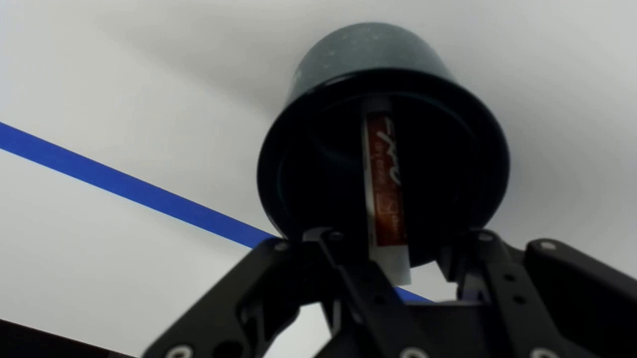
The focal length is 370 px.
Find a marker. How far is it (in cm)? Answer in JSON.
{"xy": [384, 189], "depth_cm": 16.8}
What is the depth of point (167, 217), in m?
0.294
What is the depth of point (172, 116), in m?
0.240
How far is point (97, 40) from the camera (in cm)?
21.3
